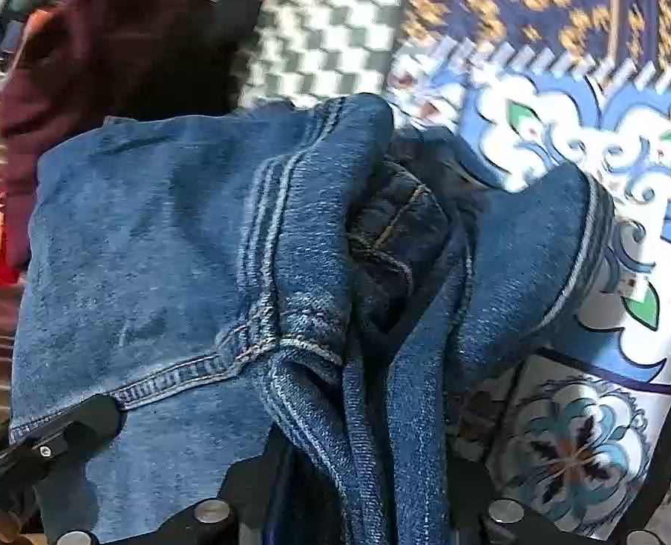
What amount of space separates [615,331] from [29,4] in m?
1.692

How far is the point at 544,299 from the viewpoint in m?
0.115

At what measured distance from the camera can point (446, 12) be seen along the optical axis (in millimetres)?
202

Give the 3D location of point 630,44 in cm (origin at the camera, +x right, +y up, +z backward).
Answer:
(13.0, 10.7, -15.6)

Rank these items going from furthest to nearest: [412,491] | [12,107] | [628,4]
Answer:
[12,107] → [628,4] → [412,491]

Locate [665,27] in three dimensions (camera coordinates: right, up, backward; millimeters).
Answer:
(147, 117, -146)

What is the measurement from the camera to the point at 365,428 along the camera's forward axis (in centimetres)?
9.6

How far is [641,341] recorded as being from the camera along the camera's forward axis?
0.445ft

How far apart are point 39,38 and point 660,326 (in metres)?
0.356

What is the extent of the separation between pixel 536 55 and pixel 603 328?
126 mm

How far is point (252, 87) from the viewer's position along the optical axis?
0.287 meters

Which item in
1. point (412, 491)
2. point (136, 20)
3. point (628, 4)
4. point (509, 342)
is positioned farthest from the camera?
point (136, 20)

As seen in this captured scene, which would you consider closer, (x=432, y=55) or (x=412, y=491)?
(x=412, y=491)

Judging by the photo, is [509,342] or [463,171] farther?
[463,171]

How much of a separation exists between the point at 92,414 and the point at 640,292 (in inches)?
8.46

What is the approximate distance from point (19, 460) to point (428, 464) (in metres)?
0.162

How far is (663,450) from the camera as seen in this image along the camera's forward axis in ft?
0.361

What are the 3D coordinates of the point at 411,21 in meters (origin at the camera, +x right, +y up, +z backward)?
(0.038, 0.132, -0.213)

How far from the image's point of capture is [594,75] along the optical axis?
0.546 ft

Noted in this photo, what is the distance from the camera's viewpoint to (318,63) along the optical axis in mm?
245

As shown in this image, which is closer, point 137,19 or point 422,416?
point 422,416

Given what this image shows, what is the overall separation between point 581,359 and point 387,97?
0.155 m

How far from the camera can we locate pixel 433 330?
11.1 centimetres
